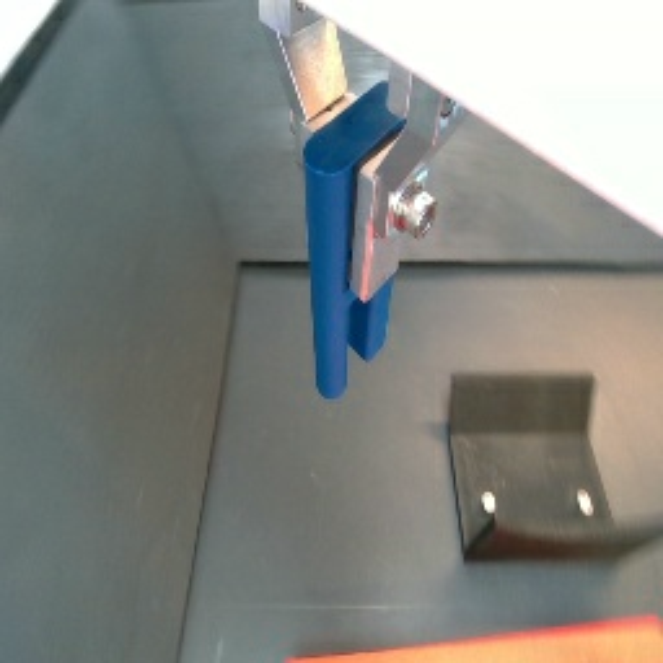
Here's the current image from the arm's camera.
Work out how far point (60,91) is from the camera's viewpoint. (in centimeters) Maybe 32.7 centimeters.
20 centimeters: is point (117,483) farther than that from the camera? Yes
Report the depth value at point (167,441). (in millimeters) Roughly 317 millimeters from the viewpoint.
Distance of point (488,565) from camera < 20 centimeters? No
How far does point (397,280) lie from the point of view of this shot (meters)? It's 0.432 meters away.
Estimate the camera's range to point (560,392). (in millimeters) I'd say 337 millimeters.
